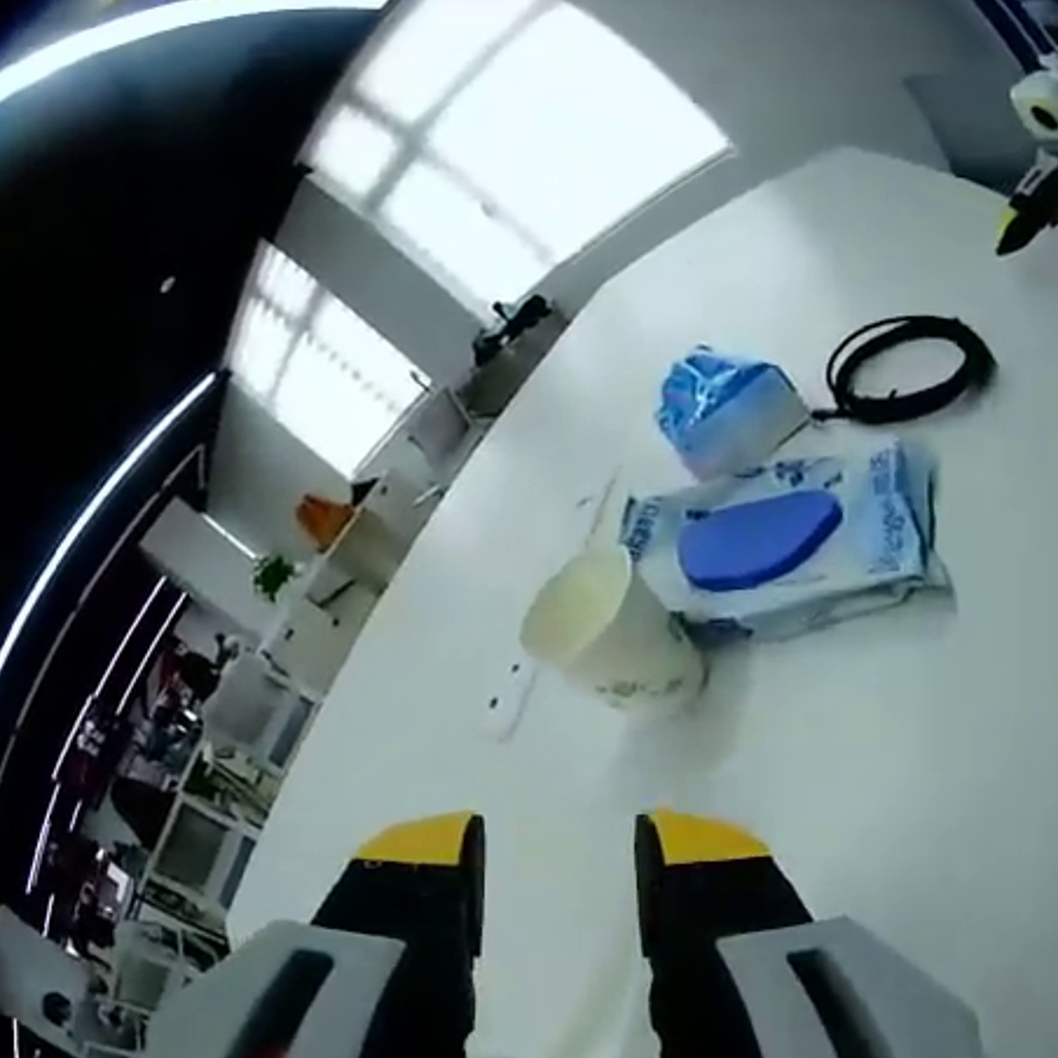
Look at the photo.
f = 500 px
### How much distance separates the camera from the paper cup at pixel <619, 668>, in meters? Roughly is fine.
0.23 m

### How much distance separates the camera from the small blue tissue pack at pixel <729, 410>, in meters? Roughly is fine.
0.34 m

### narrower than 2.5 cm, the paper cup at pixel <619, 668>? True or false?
false

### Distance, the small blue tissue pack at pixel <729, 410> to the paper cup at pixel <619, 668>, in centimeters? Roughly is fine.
22 cm

